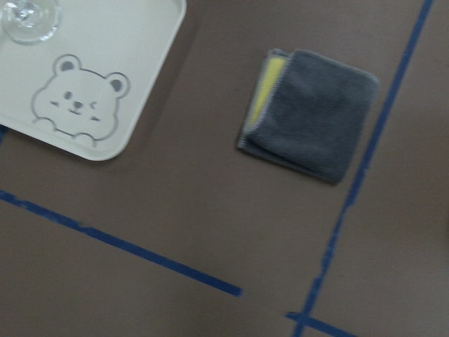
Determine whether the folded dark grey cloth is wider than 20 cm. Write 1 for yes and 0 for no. 0
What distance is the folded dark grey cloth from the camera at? Roughly 35.4 cm.
